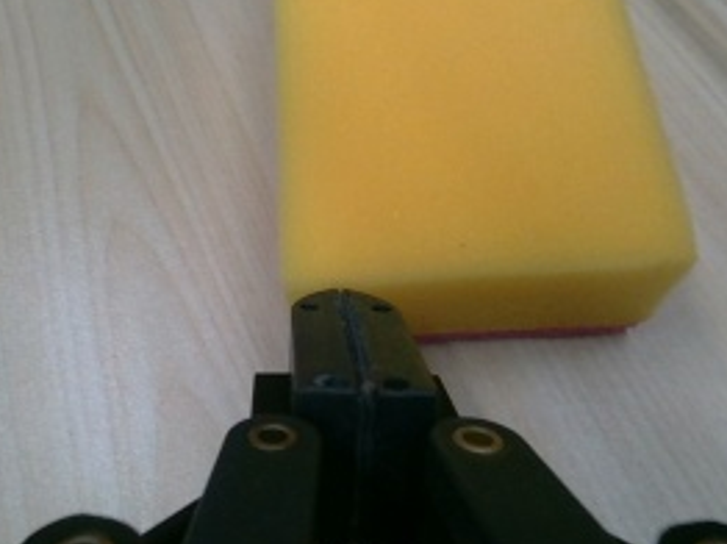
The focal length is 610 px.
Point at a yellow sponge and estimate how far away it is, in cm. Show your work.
Location: (481, 204)
Endpoints: (282, 150), (665, 142)
Apparent size = sqrt((665 - 282)^2 + (150 - 142)^2) = 383 px
Actual size: about 7.0 cm
Depth = focal length * actual size / apparent size = 610 * 7.0 / 383 = 11.1 cm
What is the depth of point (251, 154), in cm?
15.1
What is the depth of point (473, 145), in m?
0.112
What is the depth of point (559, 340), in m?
0.124
